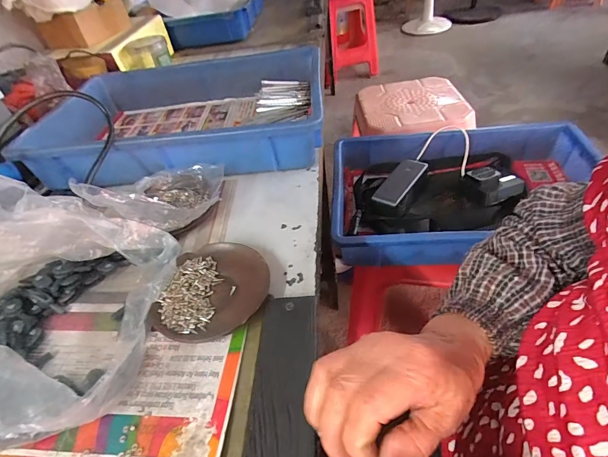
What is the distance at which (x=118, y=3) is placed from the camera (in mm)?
804

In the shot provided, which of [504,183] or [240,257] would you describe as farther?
[504,183]

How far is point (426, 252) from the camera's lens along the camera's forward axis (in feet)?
1.683

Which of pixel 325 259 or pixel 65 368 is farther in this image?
pixel 325 259

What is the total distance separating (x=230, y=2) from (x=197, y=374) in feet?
3.405

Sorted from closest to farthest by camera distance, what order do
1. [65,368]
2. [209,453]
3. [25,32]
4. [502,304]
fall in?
[209,453] → [502,304] → [65,368] → [25,32]

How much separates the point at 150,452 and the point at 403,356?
0.197m

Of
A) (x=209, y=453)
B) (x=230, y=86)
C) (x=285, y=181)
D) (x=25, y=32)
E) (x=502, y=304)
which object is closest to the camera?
(x=209, y=453)

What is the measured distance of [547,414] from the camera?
0.726 feet

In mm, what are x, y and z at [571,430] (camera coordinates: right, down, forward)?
(154, 116, 199)

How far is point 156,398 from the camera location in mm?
278

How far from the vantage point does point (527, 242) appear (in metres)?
0.320

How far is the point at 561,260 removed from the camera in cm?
30.8

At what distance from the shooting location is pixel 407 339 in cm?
21.2

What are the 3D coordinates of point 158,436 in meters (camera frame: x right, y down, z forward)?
(-0.109, 0.156, 0.258)

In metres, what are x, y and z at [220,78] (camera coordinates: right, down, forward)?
(-0.155, -0.279, 0.642)

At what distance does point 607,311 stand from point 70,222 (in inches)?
16.89

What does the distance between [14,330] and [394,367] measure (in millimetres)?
346

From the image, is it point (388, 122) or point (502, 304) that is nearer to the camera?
point (502, 304)

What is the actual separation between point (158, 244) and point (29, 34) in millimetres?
722

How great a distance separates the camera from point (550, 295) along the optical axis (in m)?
0.276

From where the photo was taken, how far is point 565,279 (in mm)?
305

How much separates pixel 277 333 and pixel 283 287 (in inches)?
2.36
